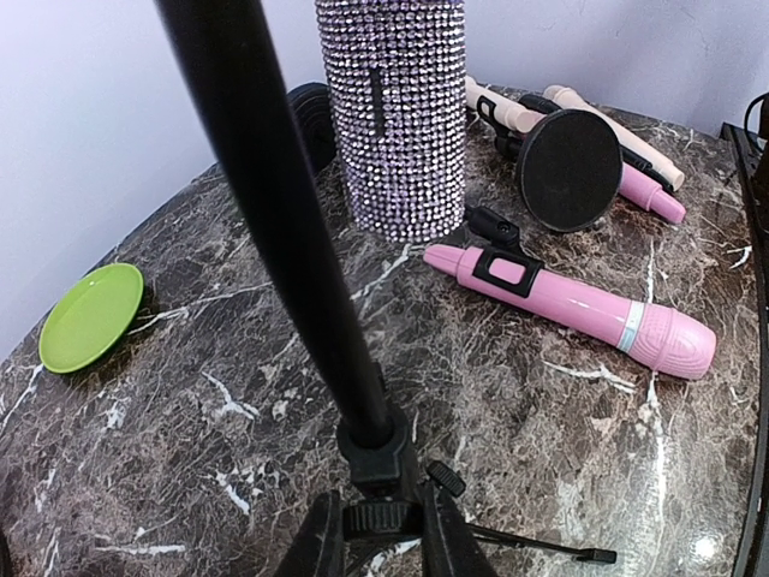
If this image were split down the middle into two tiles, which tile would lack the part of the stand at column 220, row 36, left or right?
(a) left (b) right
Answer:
(b)
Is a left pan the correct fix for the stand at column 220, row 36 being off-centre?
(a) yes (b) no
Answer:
(a)
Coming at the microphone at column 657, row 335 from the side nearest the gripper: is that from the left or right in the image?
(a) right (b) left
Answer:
(b)
